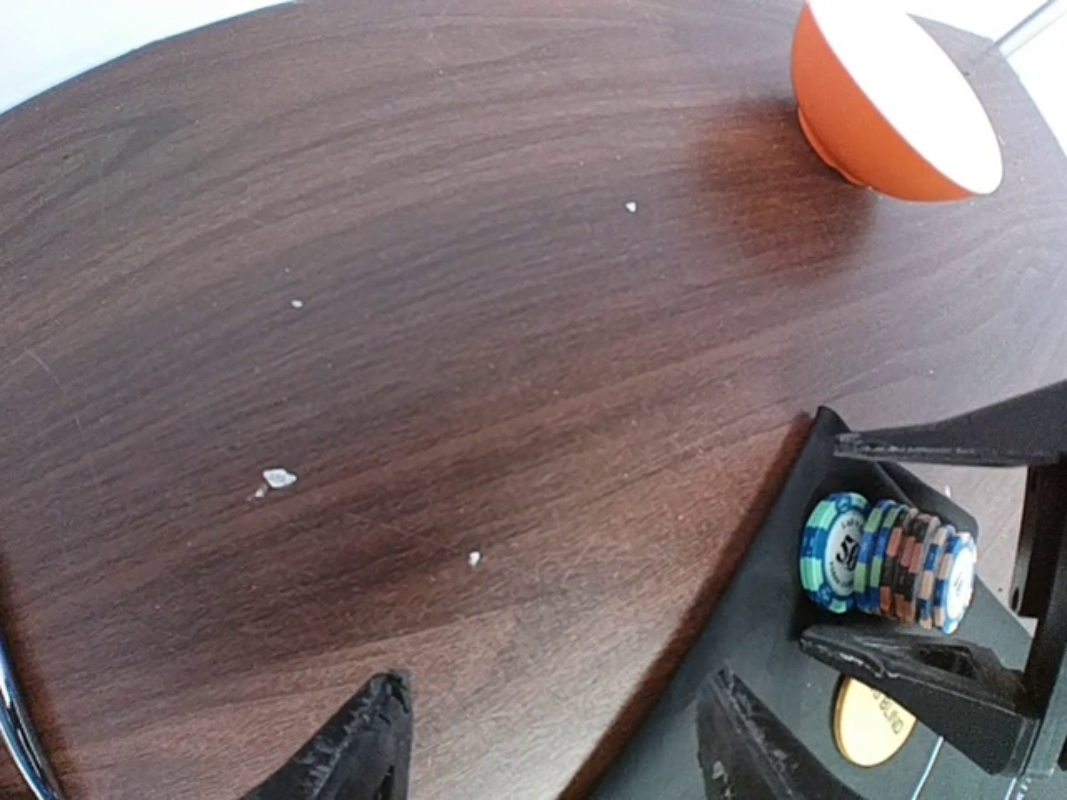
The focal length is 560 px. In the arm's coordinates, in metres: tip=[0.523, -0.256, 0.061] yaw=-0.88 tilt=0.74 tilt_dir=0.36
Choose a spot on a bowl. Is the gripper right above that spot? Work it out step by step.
Bowl: at (891, 115)
Spot straight below the gripper: (504, 660)
Error right in the image ≈ 0.122 m
Error up in the image ≈ 0.171 m
Image right, in the arm's axes = (cos(yaw), sin(yaw)) = (cos(-0.88), sin(-0.88)) = (0.637, -0.771)
Image up, in the arm's axes = (-sin(yaw), cos(yaw)) = (0.771, 0.637)
Move = error right × image right + error up × image up = 0.122 × (0.637, -0.771) + 0.171 × (0.771, 0.637) = (0.210, 0.015) m
New position = tip + move = (0.523, -0.256) + (0.210, 0.015) = (0.733, -0.241) m
Length of the move = √(0.210² + 0.015²) = 0.211 m
Lined up (within 0.02 m)? 0.211 ≥ 0.02, so no
